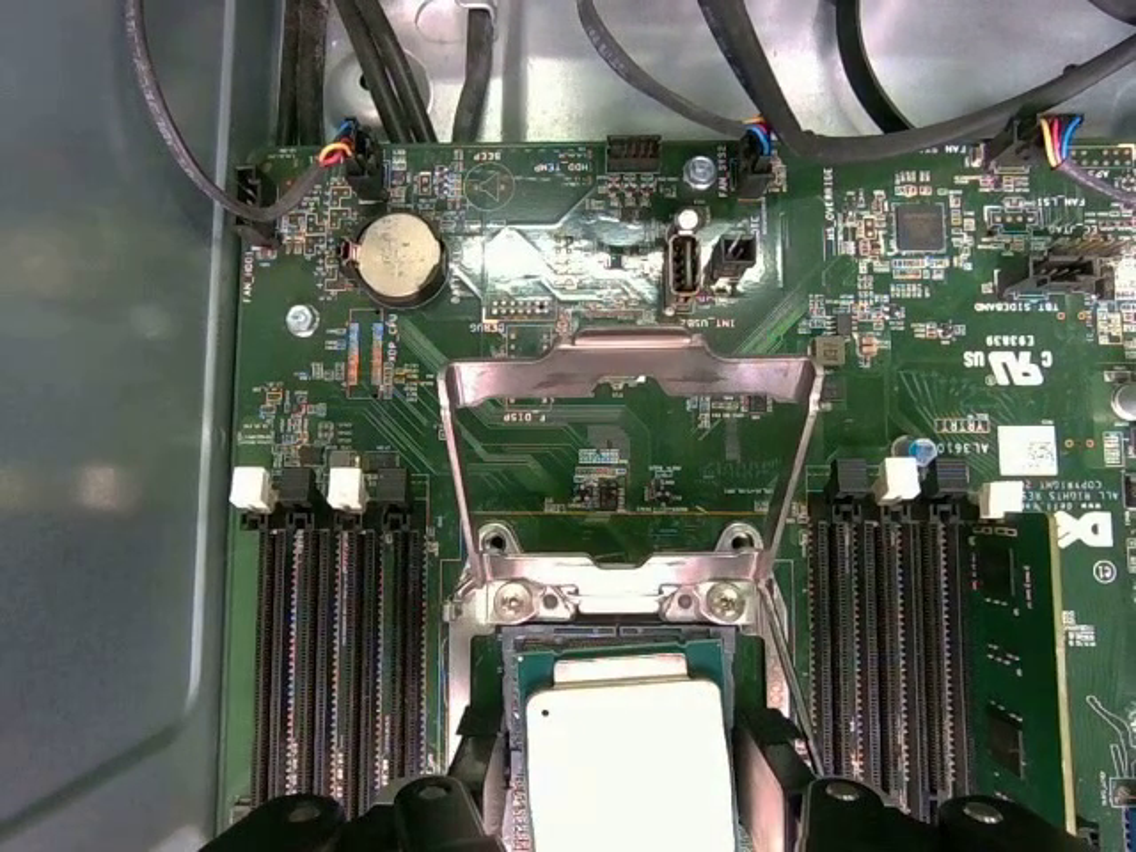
1. Compared with the chip at 631,765, which side edge of the frame is the coin battery at 402,252 closer to, left or right?
[1] left
[2] right
[1]
2. A robot computes the horizontal offset from the chip at 631,765 to the coin battery at 402,252 in image pixels, with x increasing rightward. Is that offset negative or positive?
[1] negative
[2] positive
[1]
3. Suppose you tipped the photo onto its side so its top edge faced right. Which of the coin battery at 402,252 or the chip at 631,765 would sit nearer the right edge?
[1] the coin battery
[2] the chip
[1]
4. Which is nearer to bumping into the top border of the picture: the coin battery at 402,252 or the chip at 631,765?
[1] the coin battery
[2] the chip
[1]
